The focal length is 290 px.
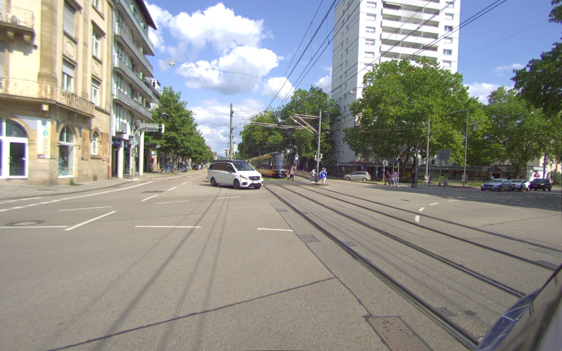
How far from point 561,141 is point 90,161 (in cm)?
6659

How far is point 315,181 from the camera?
108 feet

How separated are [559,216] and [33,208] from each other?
19742mm

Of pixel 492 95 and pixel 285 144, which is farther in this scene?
pixel 285 144

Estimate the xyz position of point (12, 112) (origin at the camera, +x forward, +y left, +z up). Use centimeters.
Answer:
(1584, 1444, 314)

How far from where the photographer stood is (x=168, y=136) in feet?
148

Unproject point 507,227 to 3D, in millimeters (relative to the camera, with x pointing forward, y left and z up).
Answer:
(8294, -6582, -1515)

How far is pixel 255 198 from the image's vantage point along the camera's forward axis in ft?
45.3

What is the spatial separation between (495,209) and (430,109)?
122 feet

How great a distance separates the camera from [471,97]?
4379cm

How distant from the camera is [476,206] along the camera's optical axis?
13786 millimetres

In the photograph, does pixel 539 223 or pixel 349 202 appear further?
pixel 349 202

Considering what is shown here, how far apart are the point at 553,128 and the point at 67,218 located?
68949 mm

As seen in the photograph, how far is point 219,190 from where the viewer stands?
18.0 m

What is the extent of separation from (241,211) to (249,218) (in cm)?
129

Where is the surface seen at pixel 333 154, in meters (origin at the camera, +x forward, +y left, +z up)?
(79.73, -15.33, 4.68)

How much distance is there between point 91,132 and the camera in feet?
71.7

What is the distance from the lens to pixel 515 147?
208ft

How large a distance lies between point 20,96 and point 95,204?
9300 millimetres

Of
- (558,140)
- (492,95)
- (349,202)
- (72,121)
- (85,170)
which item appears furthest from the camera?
(492,95)

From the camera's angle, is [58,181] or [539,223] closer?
[539,223]

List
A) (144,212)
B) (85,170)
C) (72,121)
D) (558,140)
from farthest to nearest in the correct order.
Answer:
(558,140) → (85,170) → (72,121) → (144,212)

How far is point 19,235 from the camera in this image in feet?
19.5
